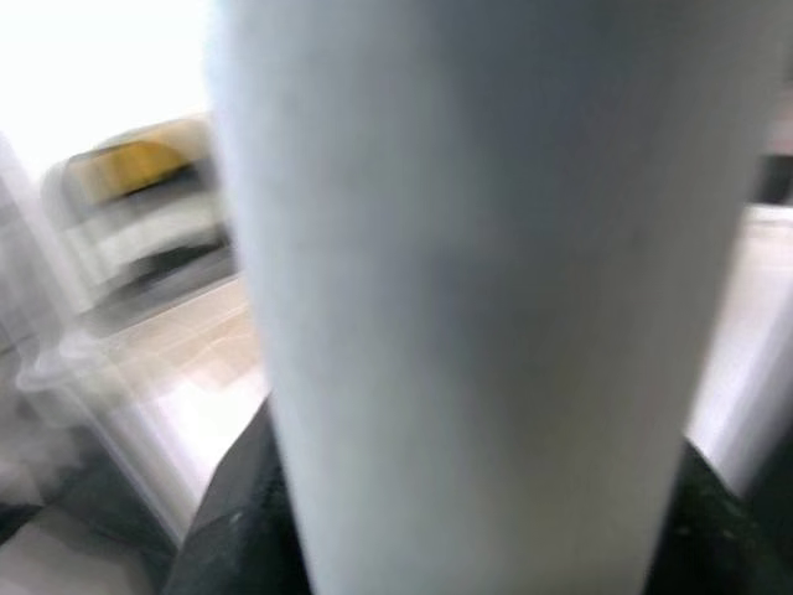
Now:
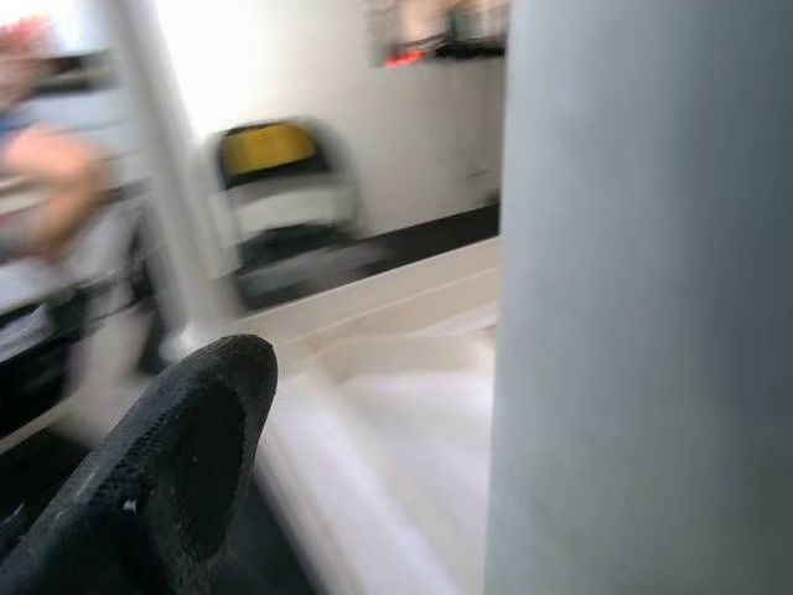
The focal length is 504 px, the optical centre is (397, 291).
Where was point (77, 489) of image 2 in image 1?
on the gripper
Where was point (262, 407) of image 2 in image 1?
on the gripper
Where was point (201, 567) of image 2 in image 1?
on the gripper
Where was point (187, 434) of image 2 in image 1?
on the gripper
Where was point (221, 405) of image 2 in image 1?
on the gripper
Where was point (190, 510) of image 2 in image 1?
on the gripper
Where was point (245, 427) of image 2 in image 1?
on the gripper
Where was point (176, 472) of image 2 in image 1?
on the gripper
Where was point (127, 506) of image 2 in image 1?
on the gripper
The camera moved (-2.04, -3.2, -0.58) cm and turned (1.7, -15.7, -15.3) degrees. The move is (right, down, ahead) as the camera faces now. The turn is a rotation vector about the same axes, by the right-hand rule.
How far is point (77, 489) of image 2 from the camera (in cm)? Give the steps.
Same point in image 1: it moves with the camera, so can't triangulate
Estimated depth ≈ 6.1 cm
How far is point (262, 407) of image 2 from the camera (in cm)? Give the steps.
Same point in image 1: it moves with the camera, so can't triangulate
Estimated depth ≈ 8.8 cm
